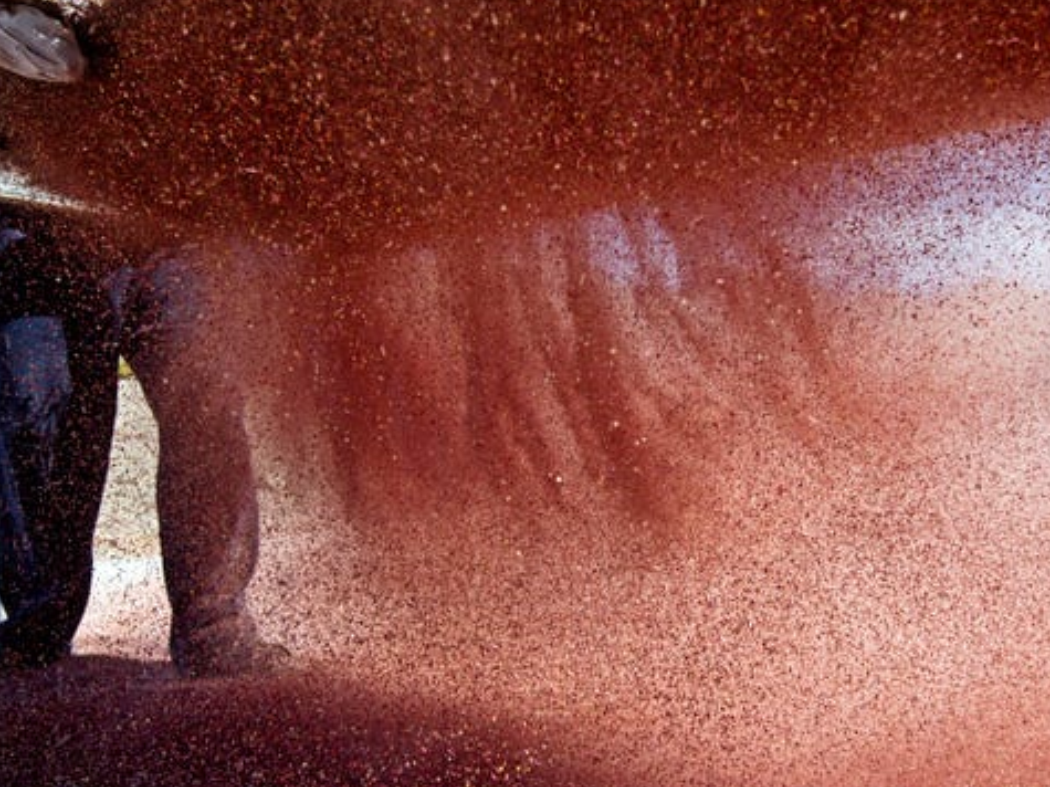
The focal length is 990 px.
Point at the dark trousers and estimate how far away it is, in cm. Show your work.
Pixel: (71, 429)
Edges: (40, 213), (177, 664)
Apparent span = √((177 - 40)² + (664 - 213)²) = 471 px
Real span ≈ 90.0 cm
Depth = focal length · real span / apparent span = 990 · 90.0 / 471 = 189.2 cm
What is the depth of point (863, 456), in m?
1.690
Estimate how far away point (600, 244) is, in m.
1.660
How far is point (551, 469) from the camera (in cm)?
180.5
